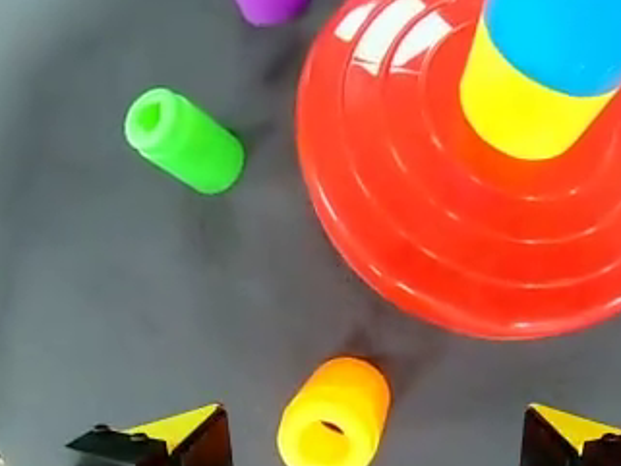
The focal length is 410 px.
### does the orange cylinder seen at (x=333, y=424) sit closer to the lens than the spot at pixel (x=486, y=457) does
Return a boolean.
True

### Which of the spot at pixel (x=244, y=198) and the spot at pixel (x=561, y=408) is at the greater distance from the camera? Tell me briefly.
My answer is the spot at pixel (x=244, y=198).

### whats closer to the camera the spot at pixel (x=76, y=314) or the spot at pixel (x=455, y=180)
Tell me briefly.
Going with the spot at pixel (x=455, y=180).

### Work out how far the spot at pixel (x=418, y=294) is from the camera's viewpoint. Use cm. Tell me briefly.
I'd estimate 12.3 cm.

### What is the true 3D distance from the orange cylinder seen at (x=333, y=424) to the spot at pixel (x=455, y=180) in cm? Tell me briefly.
The distance is about 8.3 cm.

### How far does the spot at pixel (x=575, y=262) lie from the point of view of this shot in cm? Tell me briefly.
Somewhere near 11.1 cm.

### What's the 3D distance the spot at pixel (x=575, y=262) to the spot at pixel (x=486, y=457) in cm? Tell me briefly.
It's about 8.2 cm.

